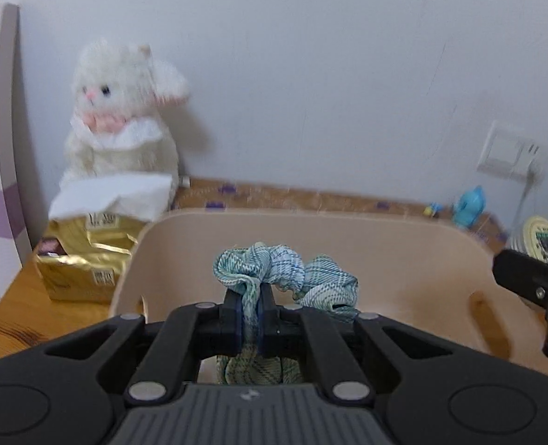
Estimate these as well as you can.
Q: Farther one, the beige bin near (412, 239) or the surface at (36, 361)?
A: the beige bin near (412, 239)
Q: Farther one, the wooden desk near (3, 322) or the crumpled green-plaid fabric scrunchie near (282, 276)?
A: the wooden desk
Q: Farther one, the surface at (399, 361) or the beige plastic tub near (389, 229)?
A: the beige plastic tub near (389, 229)
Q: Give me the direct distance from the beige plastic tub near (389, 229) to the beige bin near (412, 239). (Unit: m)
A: 0.031 m
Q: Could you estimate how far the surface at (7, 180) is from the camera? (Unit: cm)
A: 44.0 cm
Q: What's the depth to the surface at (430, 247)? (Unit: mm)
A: 323 mm
